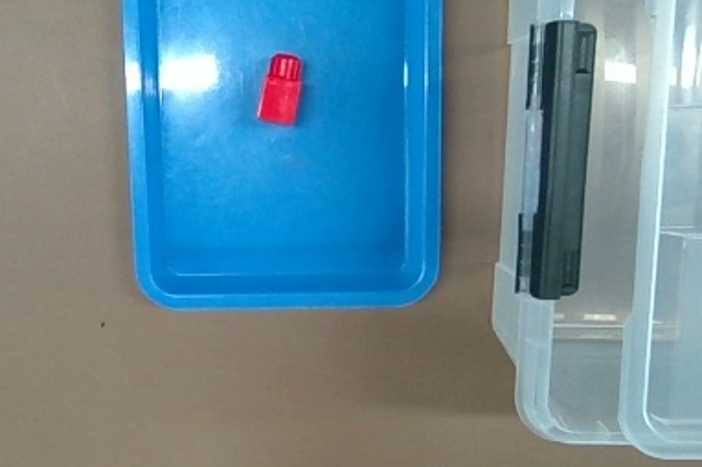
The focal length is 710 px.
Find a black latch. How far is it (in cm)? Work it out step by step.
Location: (548, 221)
Opposite edges: (545, 299), (564, 20)
Size in the image = √((564 − 545)² + (299 − 20)²) = 280 px
Physical size ≈ 17.9 cm
Depth = focal length × physical size ÷ size in the image = 710 × 17.9 ÷ 280 = 45.4 cm
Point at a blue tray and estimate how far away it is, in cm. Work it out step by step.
Location: (258, 216)
Opposite edges: (127, 108), (439, 104)
Size in the image = √((439 − 127)² + (108 − 104)²) = 312 px
Physical size ≈ 26.4 cm
Depth = focal length × physical size ÷ size in the image = 710 × 26.4 ÷ 312 = 60.1 cm
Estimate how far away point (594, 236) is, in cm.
63.1
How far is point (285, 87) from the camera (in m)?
0.594
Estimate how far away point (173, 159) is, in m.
0.638
